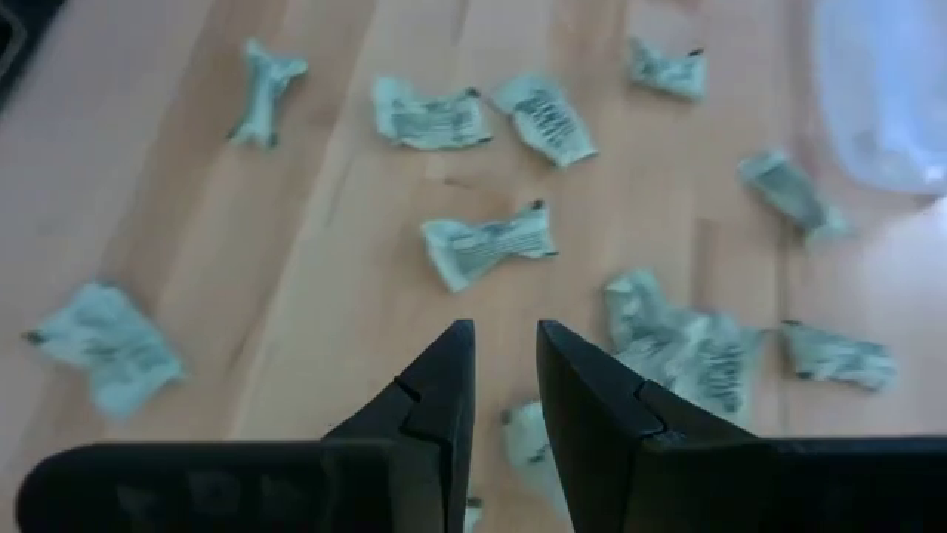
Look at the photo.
How far ahead along the tool axis is the green packet located at x=425, y=123 from the TCP, in m? Roughly is fine.
0.14 meters
Follow the gripper's pointing line: does it get within 0.03 meters of the green packet located at x=425, y=123? Return a boolean.
false
